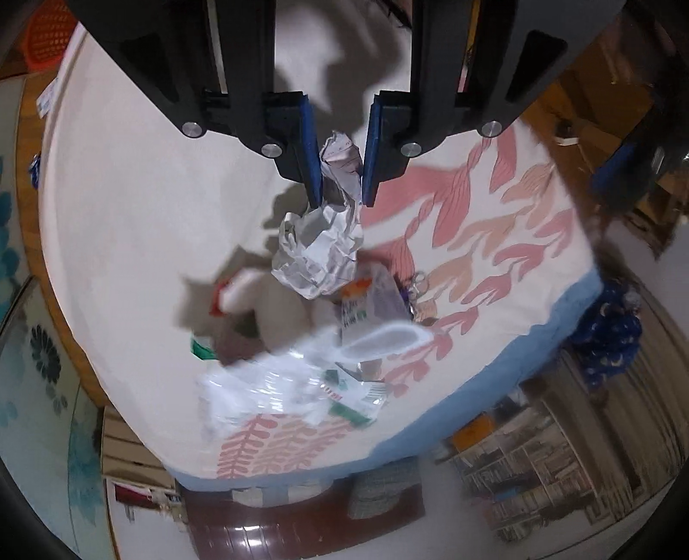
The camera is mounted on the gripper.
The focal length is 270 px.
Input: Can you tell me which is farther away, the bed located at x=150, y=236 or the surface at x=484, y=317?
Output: the surface at x=484, y=317
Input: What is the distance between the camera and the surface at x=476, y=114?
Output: 2.5 inches
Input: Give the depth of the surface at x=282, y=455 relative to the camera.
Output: 24.2 inches
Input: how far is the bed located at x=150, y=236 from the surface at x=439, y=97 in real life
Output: 6.5 inches
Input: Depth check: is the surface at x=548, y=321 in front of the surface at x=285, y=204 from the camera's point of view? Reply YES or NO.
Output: NO
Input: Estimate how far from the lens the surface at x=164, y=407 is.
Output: 10.8 inches
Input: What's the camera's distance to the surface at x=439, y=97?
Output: 2.2 inches
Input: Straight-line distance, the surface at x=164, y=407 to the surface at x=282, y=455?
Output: 19.5 inches
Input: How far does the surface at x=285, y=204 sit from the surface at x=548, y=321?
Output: 33.9 inches
